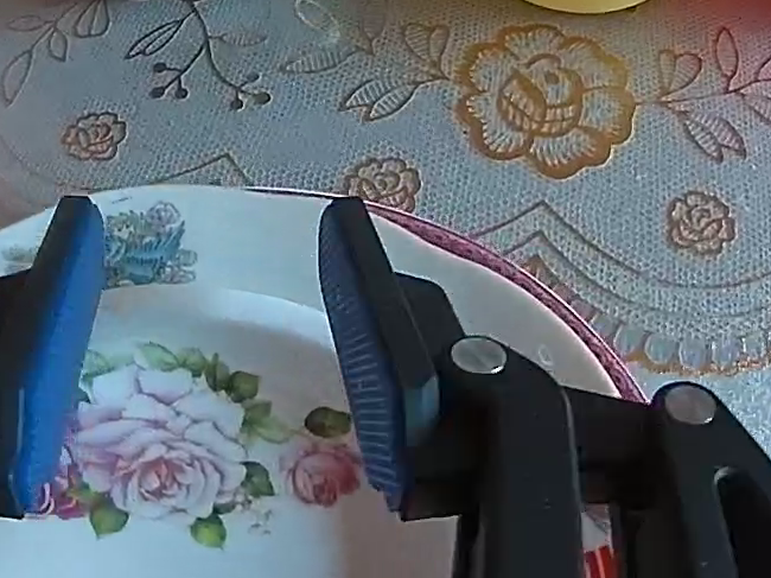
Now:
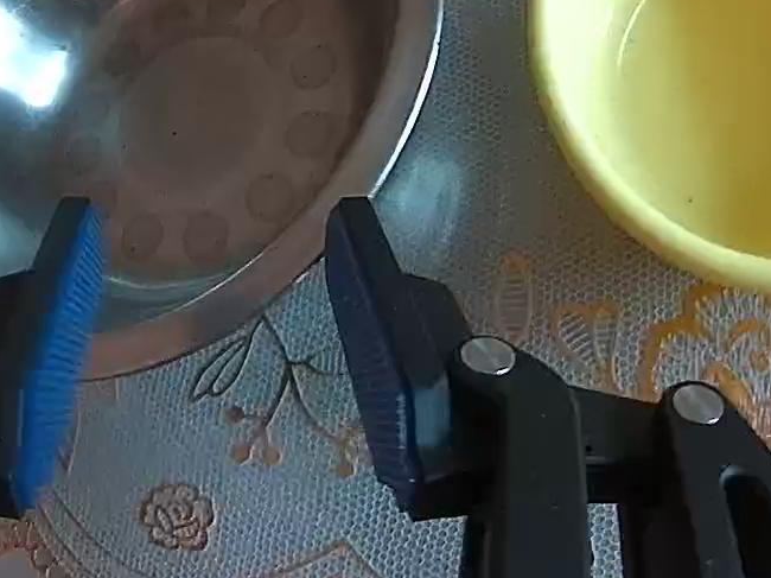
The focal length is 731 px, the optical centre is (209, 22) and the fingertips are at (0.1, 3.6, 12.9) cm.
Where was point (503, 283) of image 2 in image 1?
[371, 6]
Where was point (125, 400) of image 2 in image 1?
[72, 55]
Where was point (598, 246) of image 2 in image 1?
out of view
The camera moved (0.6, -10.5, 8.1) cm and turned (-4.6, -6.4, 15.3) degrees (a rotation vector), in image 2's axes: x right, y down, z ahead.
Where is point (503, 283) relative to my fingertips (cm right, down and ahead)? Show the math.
Same point in image 1: (371, 6)
Lens distortion: too large to triangulate
Estimated depth ≈ 15.6 cm
Right of the camera ≈ 7.0 cm
Down from the camera ≈ 6.2 cm
From the fingertips = (right, down, depth) - fingertips = (7.0, 6.2, 15.6) - (0.1, 3.6, 12.9) = (6.9, 2.6, 2.7) cm
Between the fingers? no
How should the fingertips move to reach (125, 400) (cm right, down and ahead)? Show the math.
Same point in image 1: (72, 55)
Lens distortion: too large to triangulate
Estimated depth ≈ 18.4 cm
Right of the camera ≈ -2.3 cm
Down from the camera ≈ 10.6 cm
From the fingertips = (right, down, depth) - fingertips = (-2.3, 10.6, 18.4) - (0.1, 3.6, 12.9) = (-2.4, 7.0, 5.5) cm
Between the fingers? no
